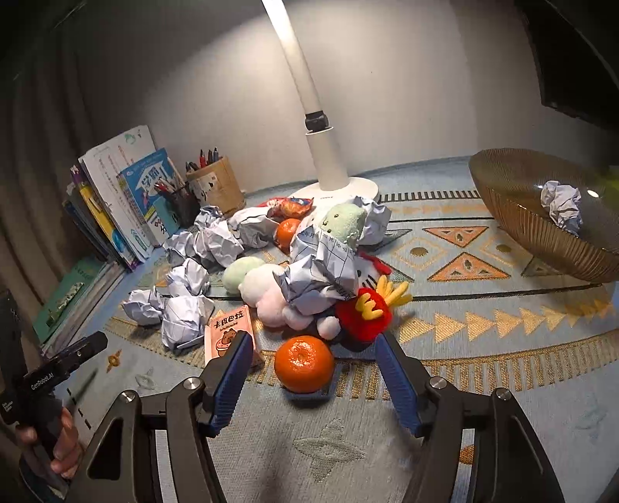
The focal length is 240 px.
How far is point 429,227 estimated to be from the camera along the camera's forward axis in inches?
10.08

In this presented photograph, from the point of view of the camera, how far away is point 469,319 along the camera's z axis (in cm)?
15.5

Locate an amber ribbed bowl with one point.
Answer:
(515,217)

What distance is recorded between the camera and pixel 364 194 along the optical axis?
328mm

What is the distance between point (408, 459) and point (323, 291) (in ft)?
0.395

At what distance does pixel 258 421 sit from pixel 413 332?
0.430 ft

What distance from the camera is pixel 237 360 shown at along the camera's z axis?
9.4 centimetres

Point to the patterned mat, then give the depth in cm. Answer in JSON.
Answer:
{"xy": [484, 387], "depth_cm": 11.2}

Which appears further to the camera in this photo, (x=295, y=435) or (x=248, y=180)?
(x=248, y=180)

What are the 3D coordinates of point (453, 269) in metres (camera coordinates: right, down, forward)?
(0.134, -0.004, 0.198)

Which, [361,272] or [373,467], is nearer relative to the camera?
[373,467]

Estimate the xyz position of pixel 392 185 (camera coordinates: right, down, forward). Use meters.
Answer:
(0.135, -0.150, 0.368)

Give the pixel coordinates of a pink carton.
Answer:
(228, 333)

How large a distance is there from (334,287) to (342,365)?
5.7 centimetres

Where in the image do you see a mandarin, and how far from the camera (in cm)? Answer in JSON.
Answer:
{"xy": [304, 364], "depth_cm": 13.8}

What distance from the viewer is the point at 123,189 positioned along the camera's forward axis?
15.05 inches

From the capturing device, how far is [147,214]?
17.30 inches

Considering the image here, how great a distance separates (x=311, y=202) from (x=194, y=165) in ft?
0.926

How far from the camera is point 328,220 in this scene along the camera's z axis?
179 millimetres

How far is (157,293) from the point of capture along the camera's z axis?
0.837ft

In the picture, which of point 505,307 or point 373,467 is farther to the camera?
point 505,307
